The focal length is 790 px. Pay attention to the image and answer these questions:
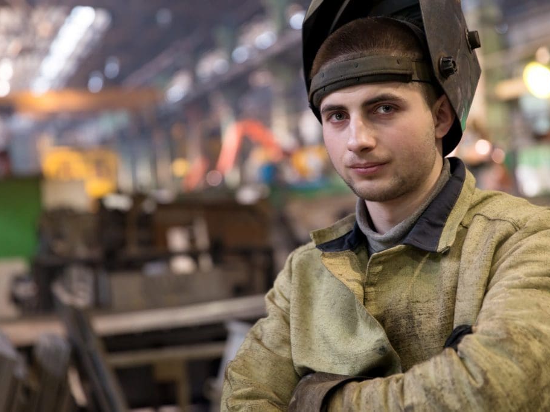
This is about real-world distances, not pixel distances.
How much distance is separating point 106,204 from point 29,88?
17.3 meters

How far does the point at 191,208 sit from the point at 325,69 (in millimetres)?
6728

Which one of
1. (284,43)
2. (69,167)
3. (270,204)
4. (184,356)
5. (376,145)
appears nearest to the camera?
(376,145)

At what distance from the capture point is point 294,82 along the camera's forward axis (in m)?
18.3

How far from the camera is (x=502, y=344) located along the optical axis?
1.36 meters

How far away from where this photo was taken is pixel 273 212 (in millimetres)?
8484

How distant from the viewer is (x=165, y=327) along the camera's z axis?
560cm

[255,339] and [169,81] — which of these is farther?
[169,81]

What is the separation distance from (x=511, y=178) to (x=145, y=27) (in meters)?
11.6

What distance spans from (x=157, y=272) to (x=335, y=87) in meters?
5.68

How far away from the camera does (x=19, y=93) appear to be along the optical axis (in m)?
19.2

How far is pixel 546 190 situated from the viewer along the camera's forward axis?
1086cm

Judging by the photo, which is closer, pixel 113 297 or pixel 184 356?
pixel 184 356

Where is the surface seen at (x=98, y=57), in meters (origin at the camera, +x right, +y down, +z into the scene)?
(-4.82, -4.06, 21.65)

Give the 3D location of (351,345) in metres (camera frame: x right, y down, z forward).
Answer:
(0.16, 0.29, 1.67)

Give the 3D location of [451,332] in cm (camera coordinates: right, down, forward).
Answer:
(36, 26, 160)

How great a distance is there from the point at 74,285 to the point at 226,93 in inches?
558

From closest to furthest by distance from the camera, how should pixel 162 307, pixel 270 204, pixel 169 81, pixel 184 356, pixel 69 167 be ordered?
pixel 184 356, pixel 162 307, pixel 270 204, pixel 69 167, pixel 169 81

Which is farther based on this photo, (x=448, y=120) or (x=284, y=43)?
(x=284, y=43)

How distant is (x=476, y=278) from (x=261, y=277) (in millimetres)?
6314

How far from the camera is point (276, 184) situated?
15.9m

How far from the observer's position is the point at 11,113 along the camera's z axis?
728 inches

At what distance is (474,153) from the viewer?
8972 millimetres
